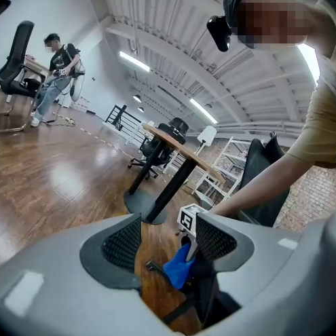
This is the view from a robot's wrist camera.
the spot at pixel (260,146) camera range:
0.42 m
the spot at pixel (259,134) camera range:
2.41 m
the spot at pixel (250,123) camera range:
2.26 m
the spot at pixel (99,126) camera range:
3.12 m
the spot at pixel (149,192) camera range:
1.50 m
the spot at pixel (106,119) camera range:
4.01 m
